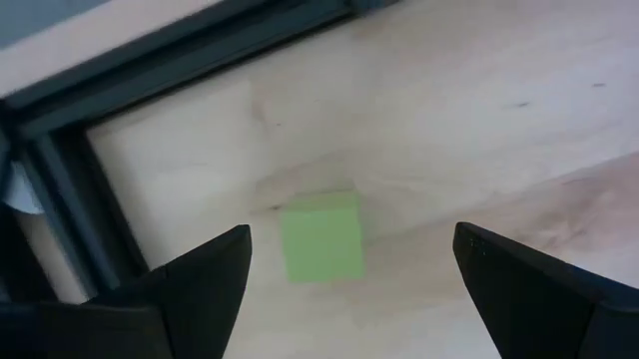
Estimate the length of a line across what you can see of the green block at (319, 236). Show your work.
True size ~ 3.0 cm
Opposite edges: (282, 240), (361, 232)
Apparent size = sqrt((361 - 282)**2 + (240 - 232)**2) = 79 px
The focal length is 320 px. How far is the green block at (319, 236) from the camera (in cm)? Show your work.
Depth = focal length * true size / apparent size = 320 * 3.0 / 79 = 12.2 cm
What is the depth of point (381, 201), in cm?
14.7
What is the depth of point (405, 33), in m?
0.134
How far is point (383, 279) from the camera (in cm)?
15.3
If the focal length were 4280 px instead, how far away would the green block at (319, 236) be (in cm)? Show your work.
Depth = focal length * true size / apparent size = 4280 * 3.0 / 79 = 162.5 cm
